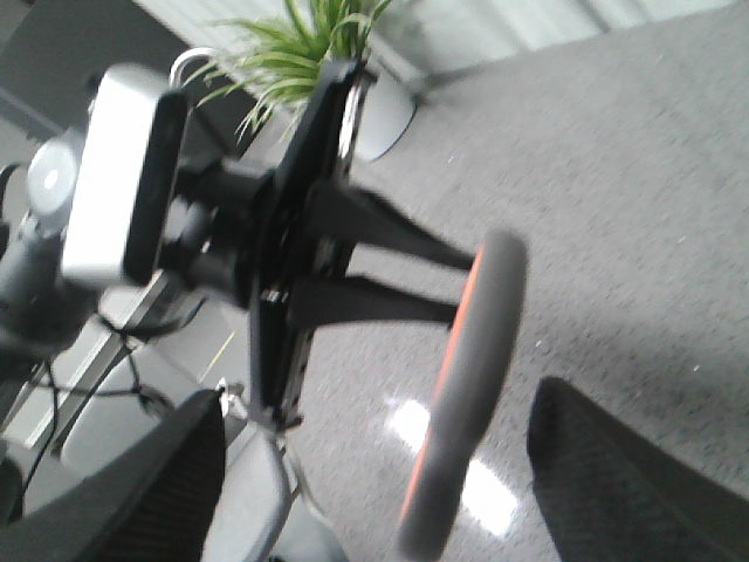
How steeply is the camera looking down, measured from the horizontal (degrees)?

25

